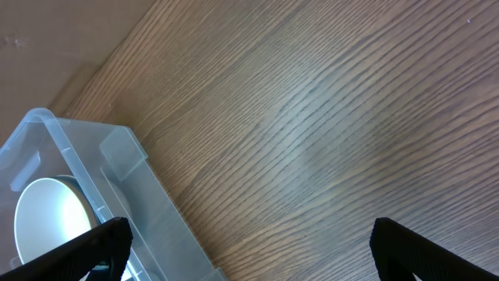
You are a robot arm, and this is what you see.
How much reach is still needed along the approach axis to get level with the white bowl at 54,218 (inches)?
8.9 inches.
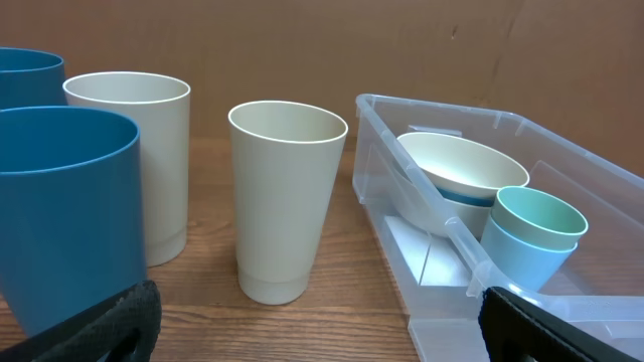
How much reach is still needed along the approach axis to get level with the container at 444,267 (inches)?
4.7 inches.
